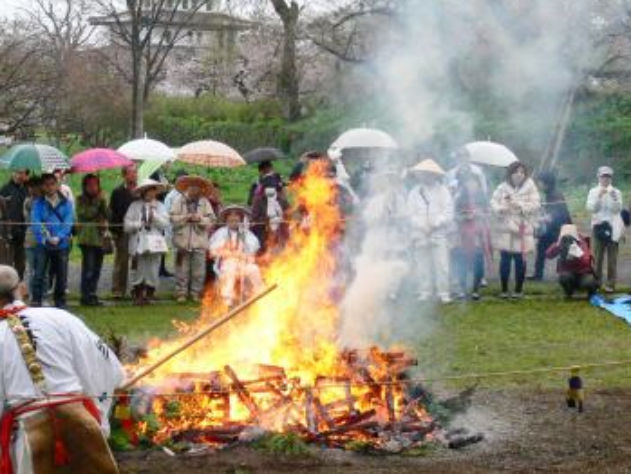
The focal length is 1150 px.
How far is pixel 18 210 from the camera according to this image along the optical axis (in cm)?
1554

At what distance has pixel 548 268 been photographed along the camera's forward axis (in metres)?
19.0

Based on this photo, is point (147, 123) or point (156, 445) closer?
point (156, 445)

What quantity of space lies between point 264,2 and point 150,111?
5871mm

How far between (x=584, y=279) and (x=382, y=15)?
6683 mm

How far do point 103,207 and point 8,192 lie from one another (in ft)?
4.25

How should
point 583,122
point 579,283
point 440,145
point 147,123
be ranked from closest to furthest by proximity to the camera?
point 579,283, point 440,145, point 583,122, point 147,123

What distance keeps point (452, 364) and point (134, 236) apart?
5758mm

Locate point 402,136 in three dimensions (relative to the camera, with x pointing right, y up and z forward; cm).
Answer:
(161, 186, 2132)

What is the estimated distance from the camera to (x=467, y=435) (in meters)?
8.84

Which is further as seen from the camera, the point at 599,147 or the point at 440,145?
the point at 599,147

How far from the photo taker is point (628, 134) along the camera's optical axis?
29.8 meters

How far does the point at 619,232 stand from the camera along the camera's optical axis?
1615cm

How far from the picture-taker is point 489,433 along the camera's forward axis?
8.93 meters

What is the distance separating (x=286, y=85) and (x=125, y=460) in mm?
28250

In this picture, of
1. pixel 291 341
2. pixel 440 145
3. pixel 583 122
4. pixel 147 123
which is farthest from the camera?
pixel 147 123

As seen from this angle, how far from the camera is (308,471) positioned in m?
8.02

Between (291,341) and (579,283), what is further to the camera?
(579,283)

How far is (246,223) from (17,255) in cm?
396

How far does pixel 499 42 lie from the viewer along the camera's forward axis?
23.4 m

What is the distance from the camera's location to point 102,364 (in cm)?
585

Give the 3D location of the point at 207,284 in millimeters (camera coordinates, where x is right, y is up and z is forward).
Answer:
(-1456, -641, 15542)

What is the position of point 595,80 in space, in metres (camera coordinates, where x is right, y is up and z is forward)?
(7.48, 4.17, 30.63)
